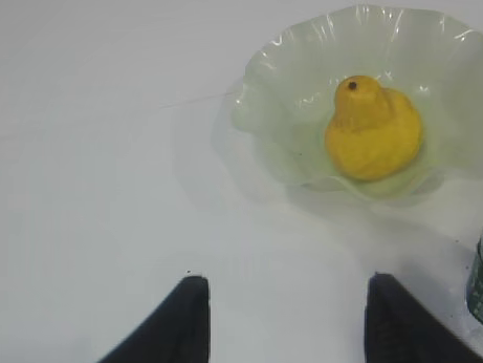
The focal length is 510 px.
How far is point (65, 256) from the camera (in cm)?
40.6
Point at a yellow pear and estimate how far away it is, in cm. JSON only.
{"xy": [371, 130], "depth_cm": 37.0}
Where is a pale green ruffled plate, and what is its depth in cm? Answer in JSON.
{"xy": [287, 58], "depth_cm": 45.8}
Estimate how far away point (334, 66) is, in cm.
47.7
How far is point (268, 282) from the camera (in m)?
0.369
